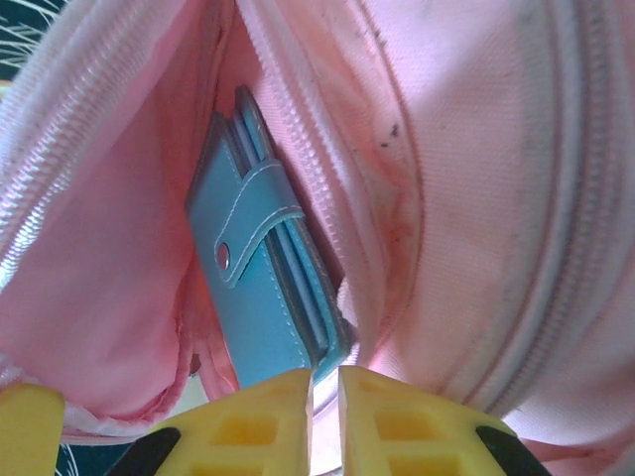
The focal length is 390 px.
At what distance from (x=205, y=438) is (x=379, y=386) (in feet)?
0.113

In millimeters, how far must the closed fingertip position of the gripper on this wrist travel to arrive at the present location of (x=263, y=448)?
36

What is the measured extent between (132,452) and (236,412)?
0.059 ft

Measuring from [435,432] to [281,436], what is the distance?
0.085 ft

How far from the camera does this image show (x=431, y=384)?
3.76 inches

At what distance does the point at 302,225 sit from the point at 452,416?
0.067 m

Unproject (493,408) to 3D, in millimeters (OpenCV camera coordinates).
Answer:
(39, 37, 86)

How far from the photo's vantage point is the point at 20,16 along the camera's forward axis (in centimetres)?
46.3

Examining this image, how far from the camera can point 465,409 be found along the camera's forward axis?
6.8cm

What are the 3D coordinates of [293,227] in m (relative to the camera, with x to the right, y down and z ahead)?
(-0.007, -0.004, 0.116)

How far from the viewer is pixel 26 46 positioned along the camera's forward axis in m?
0.498

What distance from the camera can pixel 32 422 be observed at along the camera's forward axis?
0.362 ft

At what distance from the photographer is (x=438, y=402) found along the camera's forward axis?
71mm

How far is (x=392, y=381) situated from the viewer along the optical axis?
8.0 centimetres

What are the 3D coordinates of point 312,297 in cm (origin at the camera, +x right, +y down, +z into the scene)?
(-0.1, 1.6, 11.3)

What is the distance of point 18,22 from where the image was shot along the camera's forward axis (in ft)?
1.537

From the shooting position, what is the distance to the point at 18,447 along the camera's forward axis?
0.106 meters

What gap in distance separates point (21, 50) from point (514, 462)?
66.7 centimetres

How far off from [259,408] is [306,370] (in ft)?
0.057
